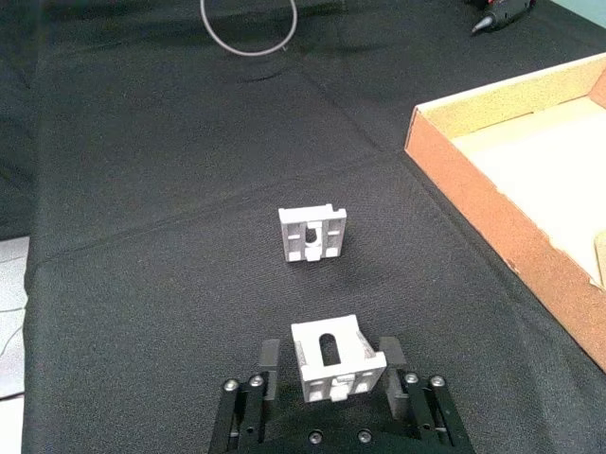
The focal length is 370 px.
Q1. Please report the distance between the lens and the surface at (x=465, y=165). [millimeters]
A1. 233mm

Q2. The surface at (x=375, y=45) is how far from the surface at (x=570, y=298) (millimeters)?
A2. 309mm

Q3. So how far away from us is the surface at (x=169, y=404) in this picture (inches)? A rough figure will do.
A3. 7in

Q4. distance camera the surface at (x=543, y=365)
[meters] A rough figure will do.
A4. 0.19m

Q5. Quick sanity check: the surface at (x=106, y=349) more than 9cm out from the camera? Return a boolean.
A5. true

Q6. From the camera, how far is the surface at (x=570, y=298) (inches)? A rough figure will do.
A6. 8in

